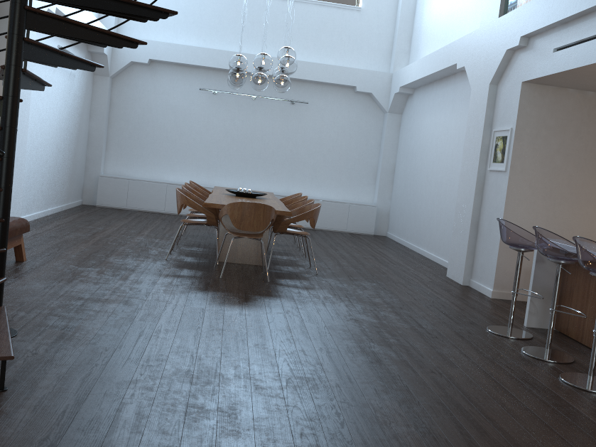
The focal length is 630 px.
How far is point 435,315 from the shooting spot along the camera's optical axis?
6051 mm

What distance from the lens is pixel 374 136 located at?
43.4 ft

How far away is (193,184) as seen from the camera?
962 centimetres

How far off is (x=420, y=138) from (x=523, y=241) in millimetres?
6305

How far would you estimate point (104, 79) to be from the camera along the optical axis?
1227 cm

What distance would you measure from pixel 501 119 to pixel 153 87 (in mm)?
7583

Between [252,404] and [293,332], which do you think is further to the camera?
[293,332]

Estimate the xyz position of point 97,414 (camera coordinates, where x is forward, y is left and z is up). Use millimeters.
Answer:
(3013, 948, -904)

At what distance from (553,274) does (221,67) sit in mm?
8413

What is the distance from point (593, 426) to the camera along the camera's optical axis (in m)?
3.60

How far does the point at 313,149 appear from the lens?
13.1 m

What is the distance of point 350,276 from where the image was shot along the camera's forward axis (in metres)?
7.71

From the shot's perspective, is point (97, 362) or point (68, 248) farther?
point (68, 248)

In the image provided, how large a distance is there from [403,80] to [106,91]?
5.78 metres

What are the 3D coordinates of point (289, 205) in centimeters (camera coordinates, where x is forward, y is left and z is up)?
(896, 12, 25)

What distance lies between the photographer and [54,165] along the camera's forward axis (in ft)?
33.6

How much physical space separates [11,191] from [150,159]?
356 inches

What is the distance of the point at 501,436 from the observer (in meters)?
3.30

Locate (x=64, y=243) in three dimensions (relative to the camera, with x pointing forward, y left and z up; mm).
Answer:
(7687, 2830, -240)

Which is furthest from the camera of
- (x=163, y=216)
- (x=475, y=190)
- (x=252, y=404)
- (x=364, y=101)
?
(x=364, y=101)

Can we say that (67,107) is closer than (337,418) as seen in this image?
No

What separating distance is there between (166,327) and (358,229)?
8.65 meters

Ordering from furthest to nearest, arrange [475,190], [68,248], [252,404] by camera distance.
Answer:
1. [475,190]
2. [68,248]
3. [252,404]
